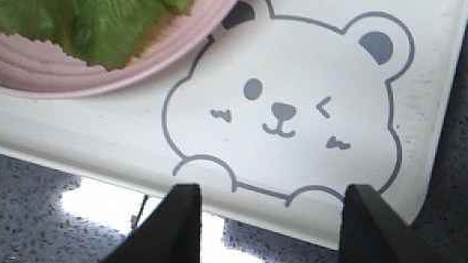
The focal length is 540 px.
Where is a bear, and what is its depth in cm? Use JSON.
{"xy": [282, 102], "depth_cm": 25.8}
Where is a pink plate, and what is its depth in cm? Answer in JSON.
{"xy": [17, 66], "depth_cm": 26.5}
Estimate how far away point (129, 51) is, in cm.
25.3
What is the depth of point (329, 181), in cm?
24.9
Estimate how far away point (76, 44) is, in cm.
25.8
